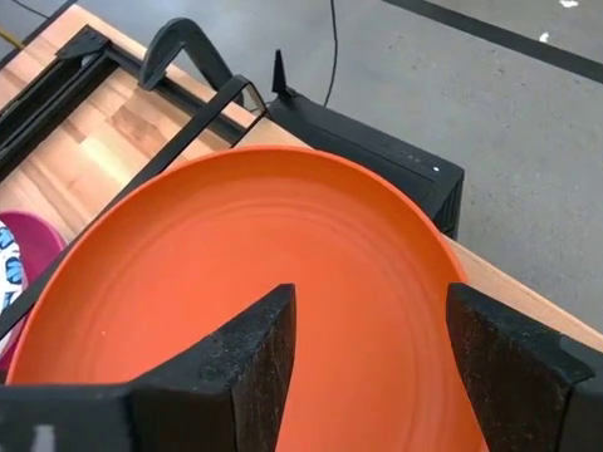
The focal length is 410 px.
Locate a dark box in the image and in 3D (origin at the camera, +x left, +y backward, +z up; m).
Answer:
[366,138], at (-0.127, -0.783, 0.169)

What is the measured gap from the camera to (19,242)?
40.5cm

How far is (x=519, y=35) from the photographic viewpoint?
1.31 metres

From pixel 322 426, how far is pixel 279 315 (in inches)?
4.12

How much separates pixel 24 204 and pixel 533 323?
56.2cm

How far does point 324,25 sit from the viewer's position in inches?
63.54

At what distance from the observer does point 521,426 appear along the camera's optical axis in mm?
68

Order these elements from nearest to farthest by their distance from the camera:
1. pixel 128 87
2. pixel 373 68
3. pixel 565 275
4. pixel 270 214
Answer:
pixel 270 214, pixel 128 87, pixel 565 275, pixel 373 68

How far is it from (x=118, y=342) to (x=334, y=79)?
55.91 inches

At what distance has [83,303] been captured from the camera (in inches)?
7.94

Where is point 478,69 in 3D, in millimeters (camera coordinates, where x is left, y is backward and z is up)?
(-589, -1308, 522)

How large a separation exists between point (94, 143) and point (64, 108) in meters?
0.08

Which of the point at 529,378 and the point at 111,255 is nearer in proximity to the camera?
the point at 529,378

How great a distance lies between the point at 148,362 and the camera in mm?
201

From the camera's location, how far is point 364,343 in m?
0.17

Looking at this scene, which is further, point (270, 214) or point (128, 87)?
point (128, 87)

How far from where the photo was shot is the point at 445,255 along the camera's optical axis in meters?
0.15

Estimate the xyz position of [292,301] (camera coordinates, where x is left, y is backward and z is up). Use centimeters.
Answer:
(0.2, -9.6, -1.8)
